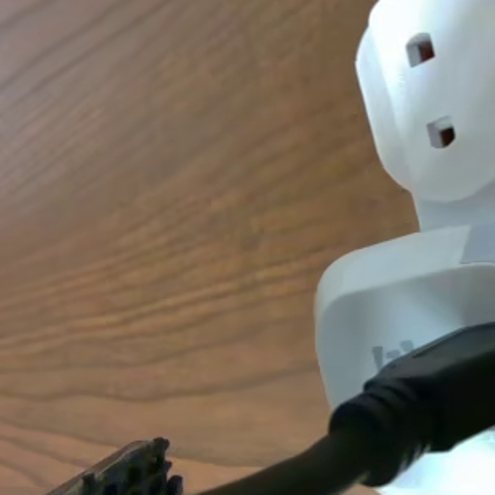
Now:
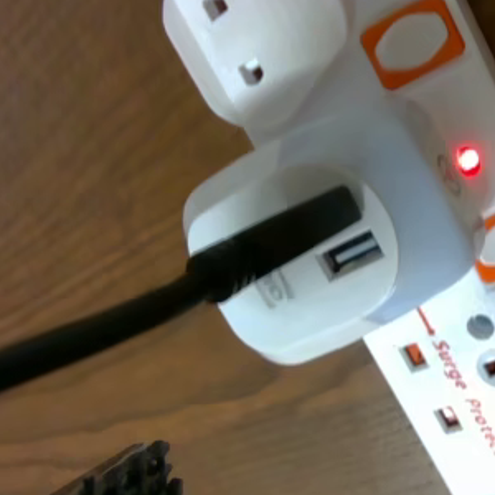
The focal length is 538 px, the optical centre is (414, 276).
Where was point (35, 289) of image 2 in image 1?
[142, 296]
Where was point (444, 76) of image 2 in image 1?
out of view
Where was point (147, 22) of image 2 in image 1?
[334, 55]
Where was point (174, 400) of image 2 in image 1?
[241, 453]
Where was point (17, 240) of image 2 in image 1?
[141, 242]
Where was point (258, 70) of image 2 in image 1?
[449, 131]
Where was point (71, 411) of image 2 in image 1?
[138, 427]
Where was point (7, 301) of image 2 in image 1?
[114, 299]
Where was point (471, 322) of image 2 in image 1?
out of view
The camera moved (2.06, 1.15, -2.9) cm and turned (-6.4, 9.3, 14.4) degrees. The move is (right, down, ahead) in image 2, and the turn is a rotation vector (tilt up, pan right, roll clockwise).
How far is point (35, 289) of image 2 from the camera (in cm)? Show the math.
In image 1: (142, 296)
Lens distortion: small
Without the rotation = (142, 296) rotated by (6.4, -9.3, -14.4) degrees = (32, 321)
Parallax in y = 321 − 289 = 32 px
Pixels from centre = 321 − 276 = 45 px
Depth = (focal length × move down − pixels from centre × move ahead) / parallax = (538 × 1.15 − 45 × (-2.9)) / 32 = (618.7 − (-130.5)) / 32 = 749.2 / 32 = 23.4 cm
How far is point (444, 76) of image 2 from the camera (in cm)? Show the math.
In image 1: out of view, so can't triangulate
Depth ≈ 13.0 cm
